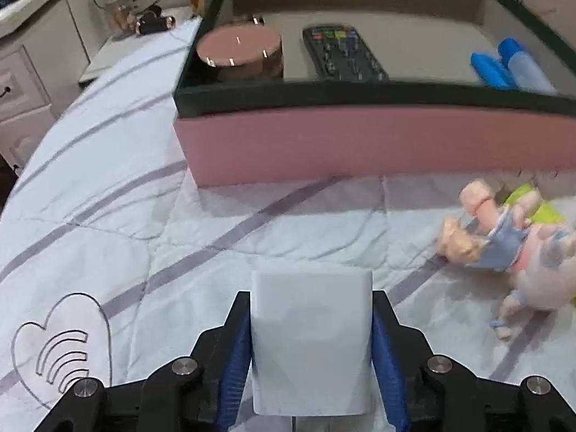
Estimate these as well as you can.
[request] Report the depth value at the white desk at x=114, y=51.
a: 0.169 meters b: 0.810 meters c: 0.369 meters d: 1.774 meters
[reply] b
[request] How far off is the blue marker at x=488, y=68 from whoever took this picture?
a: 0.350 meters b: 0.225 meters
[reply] b
